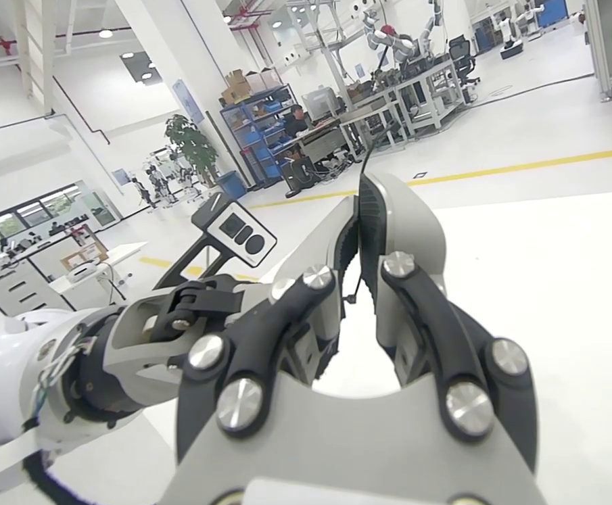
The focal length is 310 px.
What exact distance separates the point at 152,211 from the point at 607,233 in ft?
23.502

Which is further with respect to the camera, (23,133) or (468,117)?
(23,133)

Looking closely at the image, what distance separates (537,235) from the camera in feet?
1.400

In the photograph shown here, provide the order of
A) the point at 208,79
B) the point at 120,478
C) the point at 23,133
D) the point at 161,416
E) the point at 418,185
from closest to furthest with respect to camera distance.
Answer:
the point at 161,416, the point at 120,478, the point at 418,185, the point at 208,79, the point at 23,133

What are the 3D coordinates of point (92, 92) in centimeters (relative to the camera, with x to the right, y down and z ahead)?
(-410.9, -318.0, 618.1)

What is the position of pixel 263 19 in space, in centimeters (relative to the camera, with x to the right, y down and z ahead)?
(-91.9, -487.0, 571.1)

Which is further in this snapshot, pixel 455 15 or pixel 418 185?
pixel 455 15

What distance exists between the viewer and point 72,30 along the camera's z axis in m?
5.666

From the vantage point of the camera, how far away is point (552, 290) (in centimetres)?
34.9

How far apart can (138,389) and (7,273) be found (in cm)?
351.3

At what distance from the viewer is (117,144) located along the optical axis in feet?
21.187

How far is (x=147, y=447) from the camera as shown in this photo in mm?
1625

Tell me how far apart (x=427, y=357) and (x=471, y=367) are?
0.035ft

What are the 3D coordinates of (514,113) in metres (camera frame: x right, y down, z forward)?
(2.269, -1.489, 2.725)

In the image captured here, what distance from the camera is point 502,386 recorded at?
6.4 cm

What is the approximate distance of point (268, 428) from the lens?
0.218ft

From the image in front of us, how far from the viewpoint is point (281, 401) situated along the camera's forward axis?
69 mm

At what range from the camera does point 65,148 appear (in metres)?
6.488

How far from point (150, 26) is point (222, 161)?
1832 millimetres

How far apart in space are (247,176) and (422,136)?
100.62 inches

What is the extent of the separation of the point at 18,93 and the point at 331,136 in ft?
20.612

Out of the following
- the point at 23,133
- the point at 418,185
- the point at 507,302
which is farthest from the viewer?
the point at 23,133

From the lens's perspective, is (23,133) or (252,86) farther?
(23,133)
